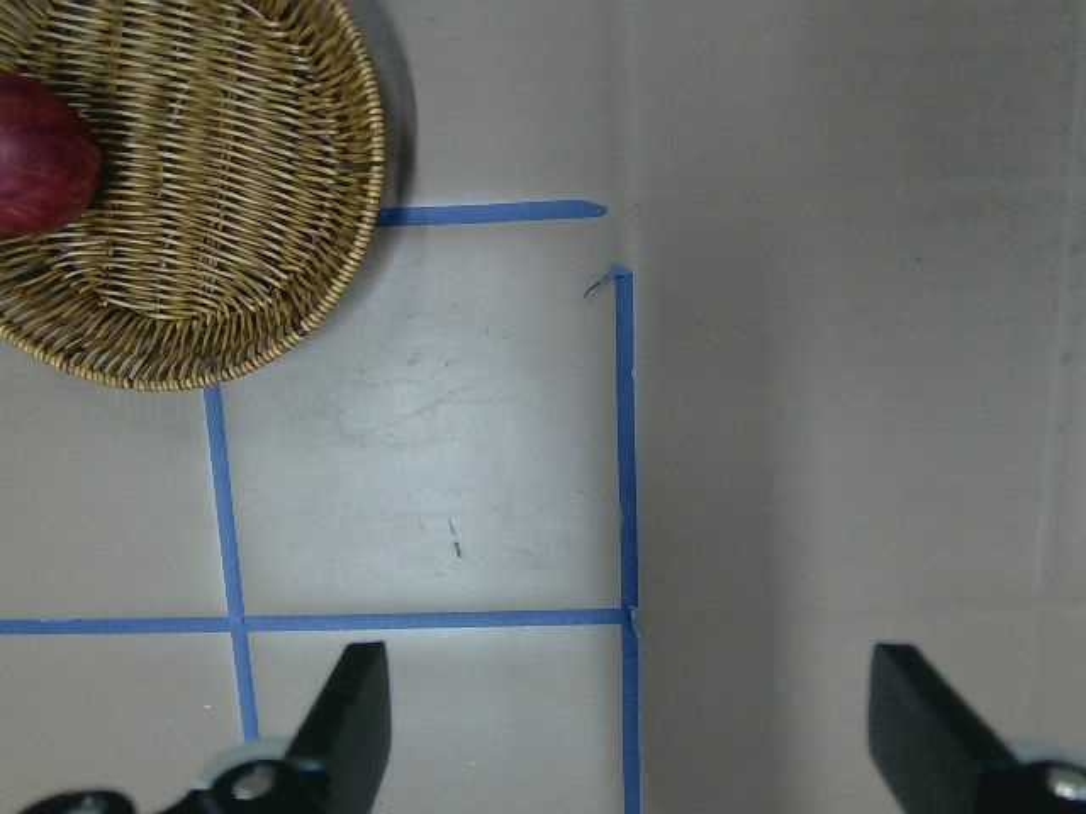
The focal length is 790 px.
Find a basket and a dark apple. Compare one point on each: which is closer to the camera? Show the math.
Basket: at (219, 206), depth ≈ 42.6 cm
Dark apple: at (38, 155), depth ≈ 36.8 cm
Compare the depths: 36.8 < 42.6
Closer: dark apple
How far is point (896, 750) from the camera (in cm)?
12.4
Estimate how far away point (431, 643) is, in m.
0.475
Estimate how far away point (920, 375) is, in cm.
43.6
